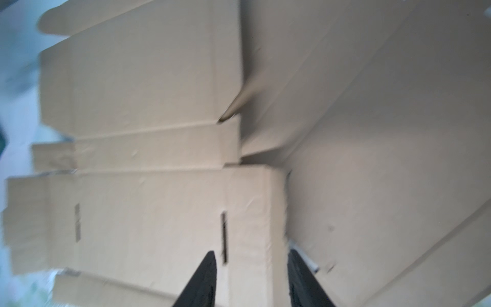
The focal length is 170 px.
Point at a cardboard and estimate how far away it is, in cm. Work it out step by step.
Location: (132, 227)
Edge pixels: (142, 171), (147, 288)
Size in the image = √((147 - 142)² + (288 - 171)²) = 117 px
Physical size ≈ 16.5 cm
Depth = focal length · physical size / size in the image = 170 · 16.5 / 117 = 24.0 cm
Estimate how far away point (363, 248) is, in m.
0.182
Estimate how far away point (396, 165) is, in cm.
17.3
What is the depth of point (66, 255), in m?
0.310
